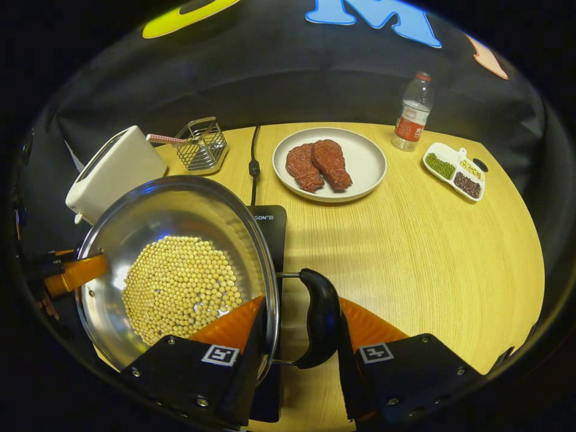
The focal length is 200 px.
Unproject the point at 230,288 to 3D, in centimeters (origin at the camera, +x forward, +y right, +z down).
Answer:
(17.3, -5.8, 8.1)

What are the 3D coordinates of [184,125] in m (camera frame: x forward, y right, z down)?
(0.421, -0.287, -0.283)

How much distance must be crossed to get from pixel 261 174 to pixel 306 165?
0.284ft

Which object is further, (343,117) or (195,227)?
(343,117)

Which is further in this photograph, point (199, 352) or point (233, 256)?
point (233, 256)

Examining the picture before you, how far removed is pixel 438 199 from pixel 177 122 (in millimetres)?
646

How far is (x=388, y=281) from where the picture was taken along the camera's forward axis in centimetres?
21.8

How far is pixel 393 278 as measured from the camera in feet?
0.719

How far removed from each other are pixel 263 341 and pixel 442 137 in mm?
649

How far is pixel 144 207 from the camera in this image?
19.3 centimetres

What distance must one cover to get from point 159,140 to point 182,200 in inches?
6.87

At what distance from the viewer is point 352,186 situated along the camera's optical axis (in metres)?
0.310

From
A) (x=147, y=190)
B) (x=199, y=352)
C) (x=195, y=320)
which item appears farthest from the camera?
(x=147, y=190)

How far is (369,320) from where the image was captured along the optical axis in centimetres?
9.0

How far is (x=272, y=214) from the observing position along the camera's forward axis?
0.230 m

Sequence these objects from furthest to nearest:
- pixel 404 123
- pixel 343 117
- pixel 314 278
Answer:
pixel 343 117 > pixel 404 123 > pixel 314 278

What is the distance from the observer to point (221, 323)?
0.091m

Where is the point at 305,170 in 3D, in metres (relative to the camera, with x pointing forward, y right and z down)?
(0.322, 0.030, -0.090)

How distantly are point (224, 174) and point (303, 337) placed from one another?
13.59 inches

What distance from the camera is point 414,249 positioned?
0.773 feet

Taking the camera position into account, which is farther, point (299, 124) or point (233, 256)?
point (299, 124)

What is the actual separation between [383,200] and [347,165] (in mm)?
104

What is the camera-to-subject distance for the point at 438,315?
17.0cm
